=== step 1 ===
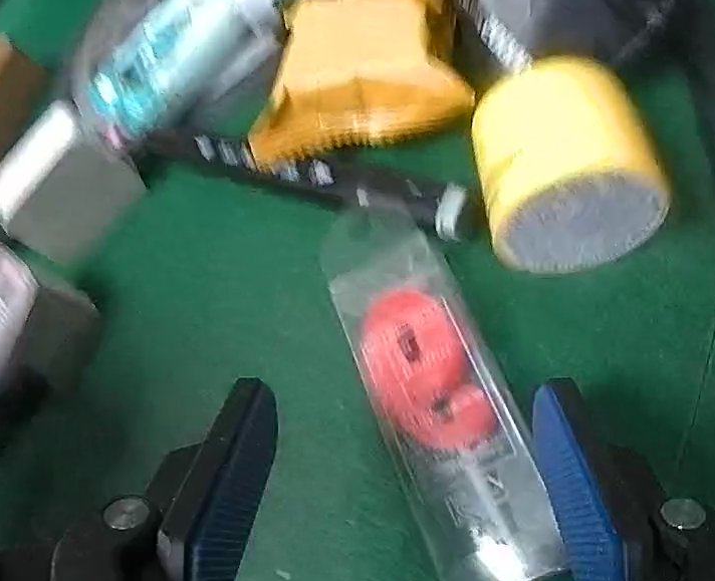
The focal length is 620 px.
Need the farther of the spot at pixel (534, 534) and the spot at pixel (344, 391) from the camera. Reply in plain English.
The more distant is the spot at pixel (344, 391).
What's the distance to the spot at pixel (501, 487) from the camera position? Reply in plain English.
Looks like 0.128 meters.
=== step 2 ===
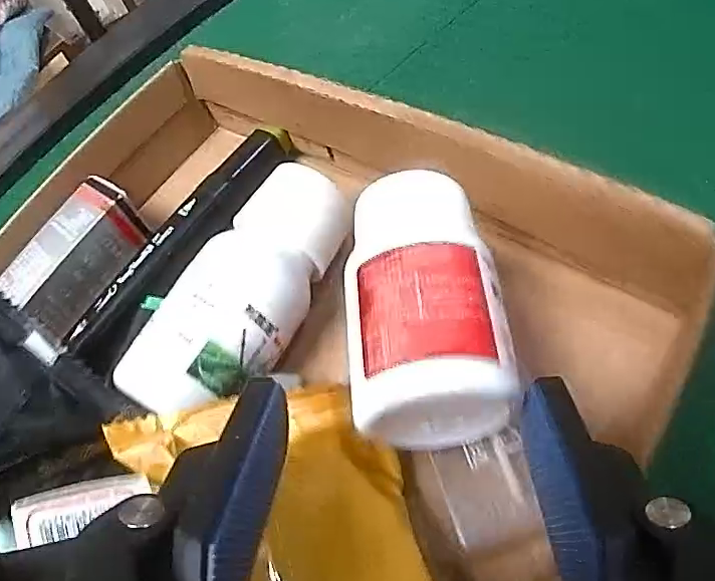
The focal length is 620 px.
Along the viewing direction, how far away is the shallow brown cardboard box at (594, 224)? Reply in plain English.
The depth is 0.141 meters.
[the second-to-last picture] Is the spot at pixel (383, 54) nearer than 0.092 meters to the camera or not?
no
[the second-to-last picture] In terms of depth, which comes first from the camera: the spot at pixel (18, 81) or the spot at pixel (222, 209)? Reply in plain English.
Pretty sure it's the spot at pixel (222, 209).
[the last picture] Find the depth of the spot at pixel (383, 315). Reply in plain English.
0.118 meters from the camera.
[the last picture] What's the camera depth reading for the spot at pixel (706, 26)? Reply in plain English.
0.202 meters.
